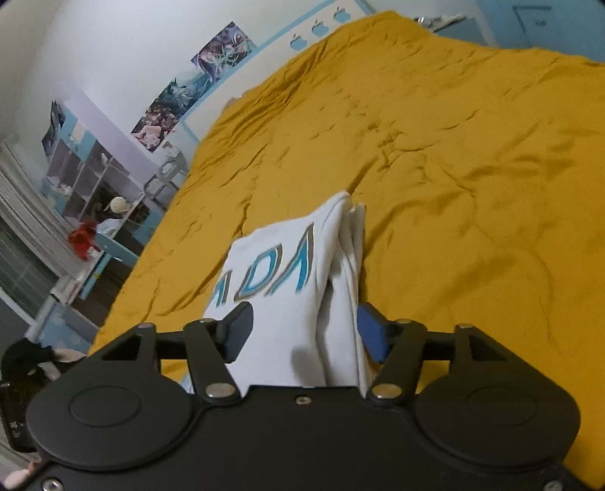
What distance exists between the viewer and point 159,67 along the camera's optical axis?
154.9 cm

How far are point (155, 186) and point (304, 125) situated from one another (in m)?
1.420

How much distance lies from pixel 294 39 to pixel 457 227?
1784 millimetres

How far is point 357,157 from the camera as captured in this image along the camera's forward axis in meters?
0.408

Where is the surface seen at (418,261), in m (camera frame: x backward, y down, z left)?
(-0.203, 0.013, -0.089)

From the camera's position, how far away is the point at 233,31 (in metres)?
1.409

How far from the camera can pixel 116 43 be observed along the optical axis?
1.363 m

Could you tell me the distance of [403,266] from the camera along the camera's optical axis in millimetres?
211

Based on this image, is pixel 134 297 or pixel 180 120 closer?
pixel 134 297

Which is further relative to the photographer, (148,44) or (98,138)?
(98,138)

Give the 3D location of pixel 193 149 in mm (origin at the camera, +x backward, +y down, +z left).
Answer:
(-1941, -737, 833)

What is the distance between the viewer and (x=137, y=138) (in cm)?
190.8

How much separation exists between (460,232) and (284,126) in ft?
3.226

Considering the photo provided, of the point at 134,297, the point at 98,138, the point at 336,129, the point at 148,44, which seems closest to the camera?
the point at 336,129

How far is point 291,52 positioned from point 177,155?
3.730 feet

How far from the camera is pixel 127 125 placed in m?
1.833

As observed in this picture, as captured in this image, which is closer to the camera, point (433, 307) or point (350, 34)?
point (433, 307)

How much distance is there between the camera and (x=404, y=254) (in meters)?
0.219

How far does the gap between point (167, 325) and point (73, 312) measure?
195.9cm

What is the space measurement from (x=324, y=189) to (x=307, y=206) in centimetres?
3.6

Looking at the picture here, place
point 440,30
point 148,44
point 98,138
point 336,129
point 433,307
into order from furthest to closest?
point 98,138 > point 148,44 > point 440,30 > point 336,129 > point 433,307

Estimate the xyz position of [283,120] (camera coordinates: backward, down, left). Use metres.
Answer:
(-1.157, -0.555, 0.085)

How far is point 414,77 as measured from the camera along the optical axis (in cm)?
51.6
